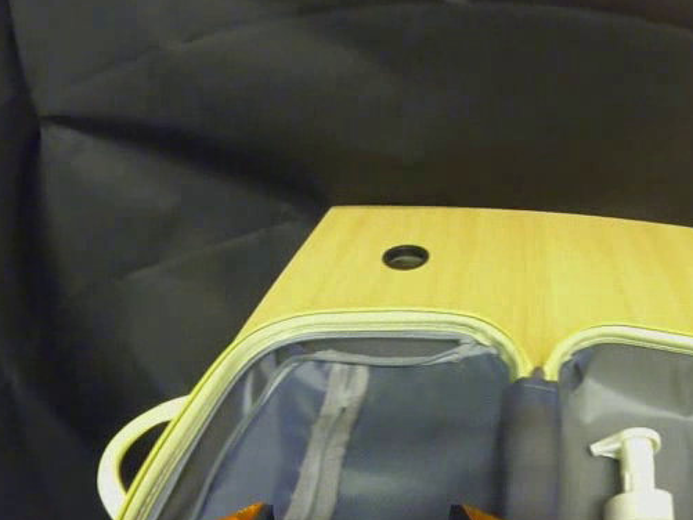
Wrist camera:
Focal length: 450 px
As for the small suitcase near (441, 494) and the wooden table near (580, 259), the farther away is the wooden table.
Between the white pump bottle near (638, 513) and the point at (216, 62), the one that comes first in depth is the white pump bottle near (638, 513).
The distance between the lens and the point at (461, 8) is 38.8 cm.
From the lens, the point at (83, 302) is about 67.6 cm away.
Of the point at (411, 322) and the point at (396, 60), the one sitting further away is the point at (396, 60).
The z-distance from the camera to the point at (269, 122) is 57.4 cm.
